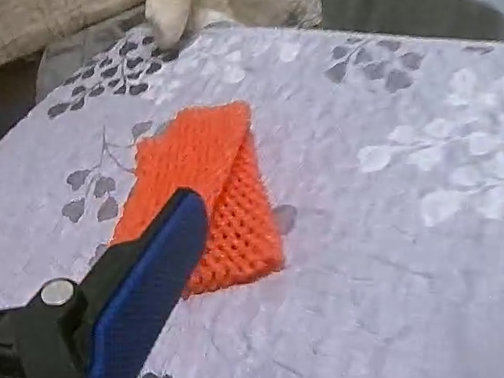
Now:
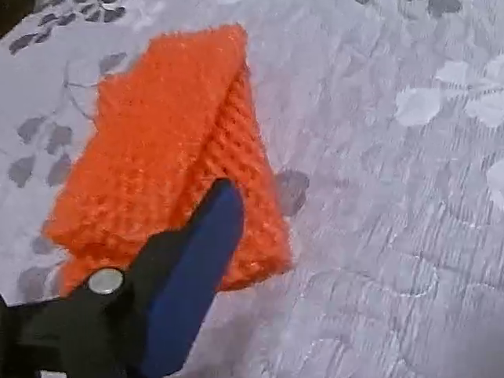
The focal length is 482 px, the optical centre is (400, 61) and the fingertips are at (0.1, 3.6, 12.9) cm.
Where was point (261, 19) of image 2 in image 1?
[259, 95]
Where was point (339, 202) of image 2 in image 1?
[318, 224]
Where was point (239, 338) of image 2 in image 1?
[248, 314]
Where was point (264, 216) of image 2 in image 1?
[266, 232]
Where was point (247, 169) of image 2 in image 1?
[253, 202]
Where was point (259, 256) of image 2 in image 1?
[262, 257]
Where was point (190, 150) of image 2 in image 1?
[214, 191]
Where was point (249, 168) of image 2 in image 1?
[255, 201]
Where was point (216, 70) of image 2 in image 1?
[230, 135]
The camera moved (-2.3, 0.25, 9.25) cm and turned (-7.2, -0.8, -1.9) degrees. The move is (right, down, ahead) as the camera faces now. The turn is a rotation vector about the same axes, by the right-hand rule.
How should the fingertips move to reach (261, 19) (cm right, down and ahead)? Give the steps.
Match in image 1: (259, 95)
Lens distortion: too large to triangulate
Depth by eye ≈ 30.7 cm
Right of the camera ≈ -9.2 cm
Down from the camera ≈ -2.7 cm
From the fingertips = (right, down, depth) − fingertips = (-9.2, -2.7, 30.7) − (0.1, 3.6, 12.9) = (-9.3, -6.3, 17.8) cm
Would the fingertips close on that exact spot? no
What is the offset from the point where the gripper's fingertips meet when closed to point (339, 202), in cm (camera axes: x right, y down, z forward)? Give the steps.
Match in image 1: (318, 224)
Lens distortion: too large to triangulate
Depth by eye ≈ 19.4 cm
Right of the camera ≈ -2.5 cm
Down from the camera ≈ 5.9 cm
From the fingertips = (right, down, depth) − fingertips = (-2.5, 5.9, 19.4) − (0.1, 3.6, 12.9) = (-2.6, 2.3, 6.5) cm
Would the fingertips close on that exact spot? no
